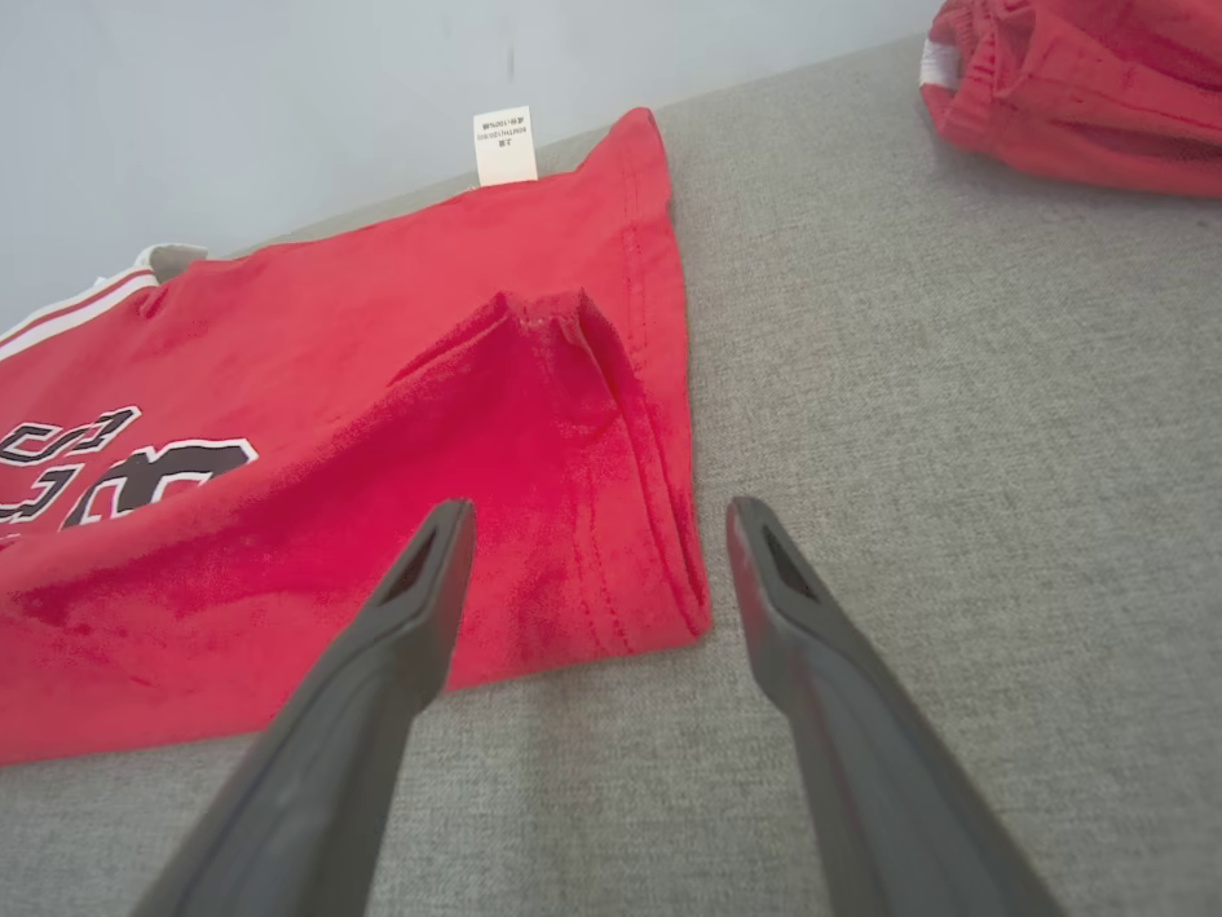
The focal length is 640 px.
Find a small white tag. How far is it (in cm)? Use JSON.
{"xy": [503, 145], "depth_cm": 26.1}
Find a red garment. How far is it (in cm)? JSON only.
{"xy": [211, 442], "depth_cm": 20.1}
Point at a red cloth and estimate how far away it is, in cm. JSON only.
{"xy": [1199, 91], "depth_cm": 13.6}
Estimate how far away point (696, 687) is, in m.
0.120
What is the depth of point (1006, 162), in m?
0.168
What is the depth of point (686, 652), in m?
0.125
